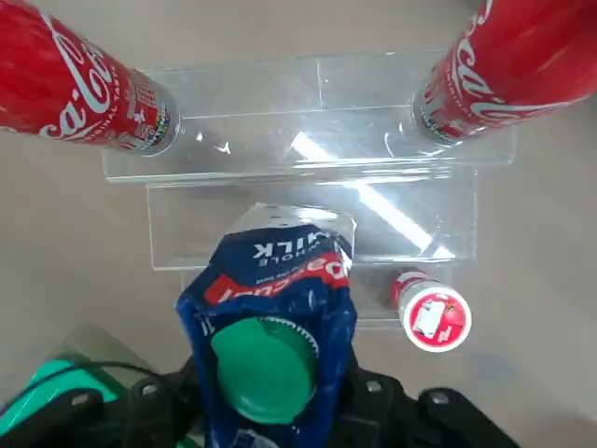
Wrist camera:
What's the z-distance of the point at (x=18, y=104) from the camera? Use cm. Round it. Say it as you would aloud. fourteen centimetres
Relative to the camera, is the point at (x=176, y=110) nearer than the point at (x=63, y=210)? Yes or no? yes
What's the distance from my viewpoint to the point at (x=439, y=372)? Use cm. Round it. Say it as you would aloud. forty-one centimetres
